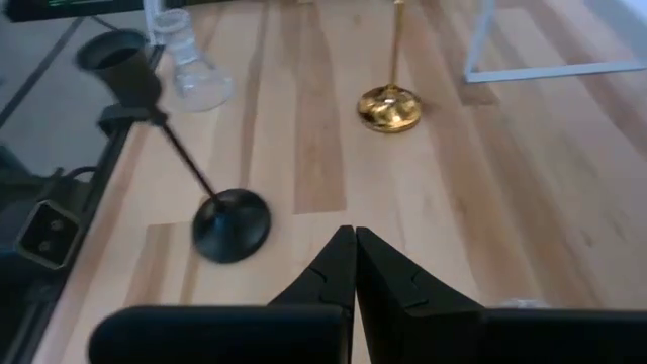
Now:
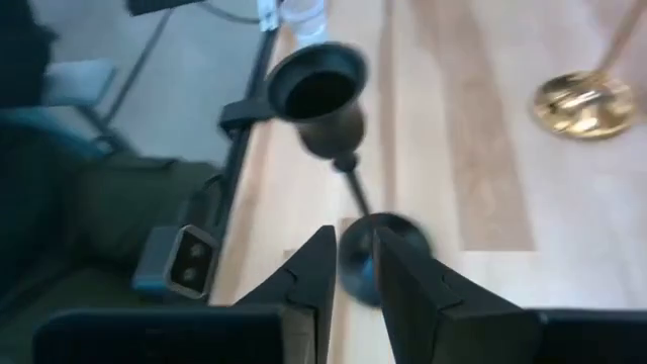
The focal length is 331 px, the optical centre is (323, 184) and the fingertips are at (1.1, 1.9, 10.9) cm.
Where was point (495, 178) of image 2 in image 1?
[325, 161]
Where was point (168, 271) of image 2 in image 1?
[21, 238]
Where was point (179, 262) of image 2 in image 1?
[33, 232]
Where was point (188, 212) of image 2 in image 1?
[50, 192]
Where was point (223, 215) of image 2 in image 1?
[94, 201]
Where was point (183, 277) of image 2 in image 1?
[39, 248]
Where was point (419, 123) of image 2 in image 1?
[274, 123]
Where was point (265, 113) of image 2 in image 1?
[143, 115]
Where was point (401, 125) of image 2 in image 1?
[260, 125]
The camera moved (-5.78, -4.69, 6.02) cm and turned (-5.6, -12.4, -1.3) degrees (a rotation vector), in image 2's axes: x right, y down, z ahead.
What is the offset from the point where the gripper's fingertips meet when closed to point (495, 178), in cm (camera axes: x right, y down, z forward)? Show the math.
In image 1: (325, 161)
Lens distortion: small
With the camera's turn undone = (325, 161) rotated by (5.6, 12.4, 1.3) degrees = (399, 128)
Disparity in x = 399 − 495 = -96 px
Pixels from centre = 399 − 323 = 76 px
Depth = (focal length × move right − pixels from centre × move ahead) / disparity = (331 × (-5.78) − 76 × 6.02) / (-96) = (-1913.18 − 457.52) / (-96) = -2370.7 / (-96) = 24.7 cm
Right of the camera = (x − centre x) × depth / focal length = (495 − 323) × 24.7 / 331 = 12.8 cm
Down from the camera = (y − centre y) × depth / focal length = (178 − 184) × 24.7 / 331 = -0.4 cm
From the fingertips = (right, down, depth) − fingertips = (12.8, -0.4, 24.7) − (1.1, 1.9, 10.9) = (11.7, -2.3, 13.8) cm
Between the fingers? no
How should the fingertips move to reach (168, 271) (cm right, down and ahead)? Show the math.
In image 1: (21, 238)
Lens distortion: small
With the camera's turn undone = (21, 238) rotated by (5.6, 12.4, 1.3) degrees = (133, 195)
Disparity in y = 195 − 271 = -76 px
Pixels from centre = 195 − 184 = 11 px
Depth = (focal length × move down − pixels from centre × move ahead) / disparity = (331 × (-4.69) − 11 × 6.02) / (-76) = (-1552.39 − 66.22) / (-76) = -1618.61 / (-76) = 21.3 cm
Right of the camera ≈ -10.1 cm
Down from the camera ≈ 5.7 cm
From the fingertips = (right, down, depth) − fingertips = (-10.1, 5.7, 21.3) − (1.1, 1.9, 10.9) = (-11.2, 3.8, 10.4) cm
Between the fingers? no
